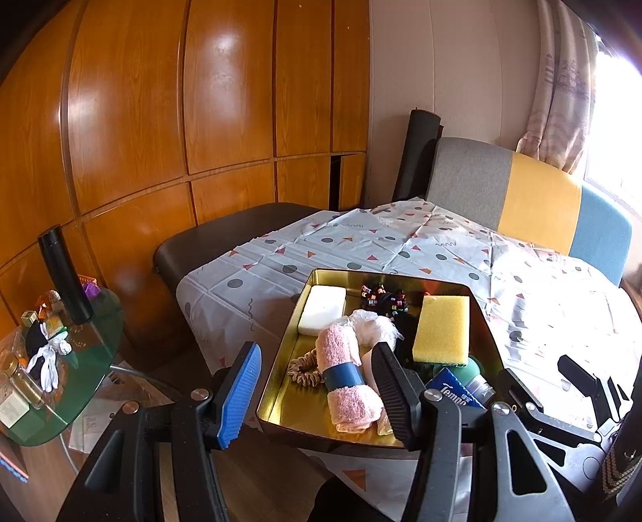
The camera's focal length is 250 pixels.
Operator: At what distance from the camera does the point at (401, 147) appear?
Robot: 126.3 centimeters
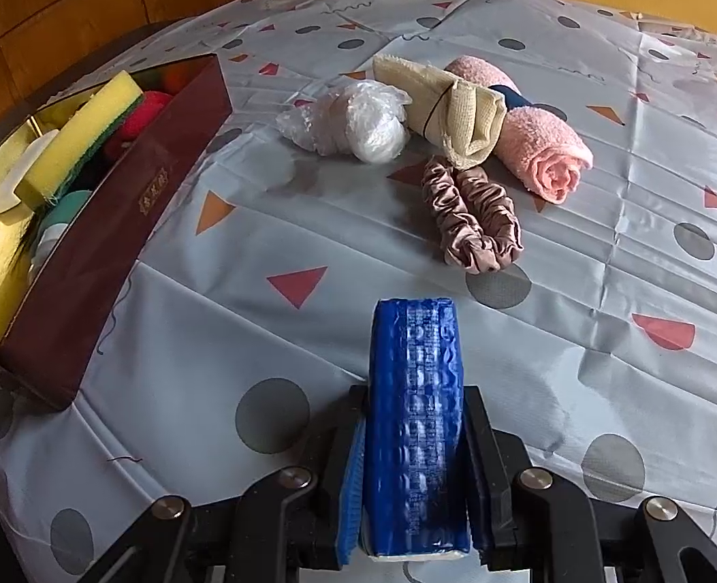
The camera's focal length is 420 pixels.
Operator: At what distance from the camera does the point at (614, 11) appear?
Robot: 54.9 centimeters
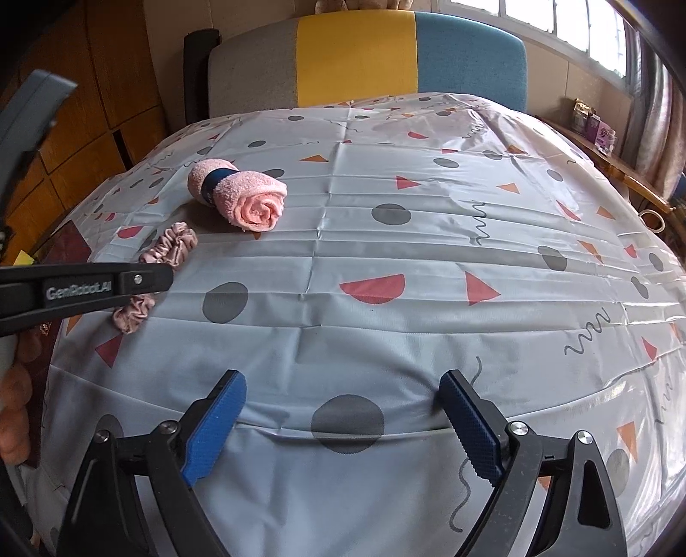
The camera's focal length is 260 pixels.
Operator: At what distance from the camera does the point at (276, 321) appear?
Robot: 13.7 centimeters
